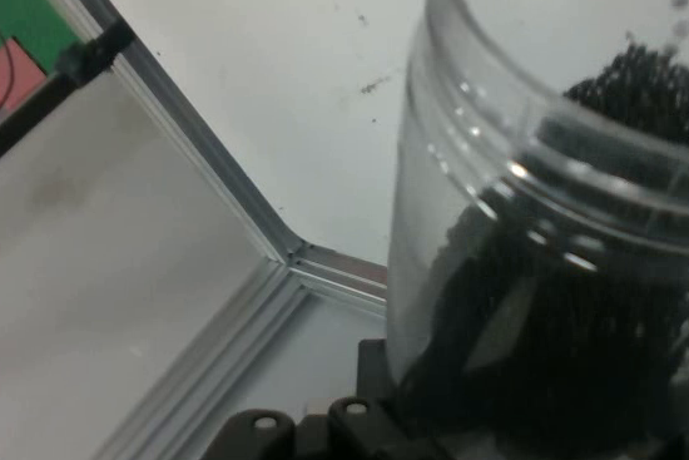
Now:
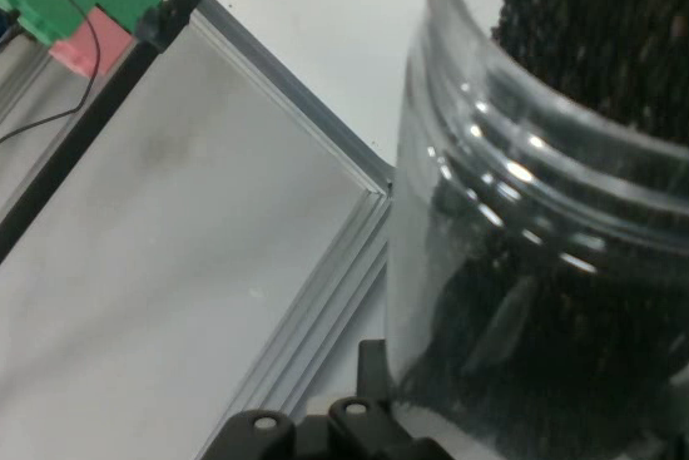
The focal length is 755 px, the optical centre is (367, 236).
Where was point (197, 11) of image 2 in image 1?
[121, 56]
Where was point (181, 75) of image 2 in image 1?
[91, 119]
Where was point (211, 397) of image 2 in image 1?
[69, 454]
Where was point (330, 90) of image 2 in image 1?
[246, 150]
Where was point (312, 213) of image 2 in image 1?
[208, 273]
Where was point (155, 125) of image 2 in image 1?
[55, 165]
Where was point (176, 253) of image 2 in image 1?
[55, 298]
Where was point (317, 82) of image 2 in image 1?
[234, 140]
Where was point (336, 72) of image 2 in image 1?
[255, 133]
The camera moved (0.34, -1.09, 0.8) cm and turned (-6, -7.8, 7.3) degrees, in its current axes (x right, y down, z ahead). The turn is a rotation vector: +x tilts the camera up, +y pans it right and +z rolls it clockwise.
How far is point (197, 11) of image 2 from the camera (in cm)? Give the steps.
Match in image 1: (121, 56)
Lens distortion: small
Without the rotation = (121, 56) rotated by (6, 7.8, -7.3) degrees = (200, 5)
Parallax in y = 5 - 11 = -6 px, too small to triangulate
Depth ≈ 88.0 cm
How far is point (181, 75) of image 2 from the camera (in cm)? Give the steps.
Match in image 1: (91, 119)
Lens distortion: small
Without the rotation = (91, 119) rotated by (6, 7.8, -7.3) degrees = (181, 72)
Parallax in y = 72 - 75 = -3 px, too small to triangulate
Depth ≈ 213.4 cm
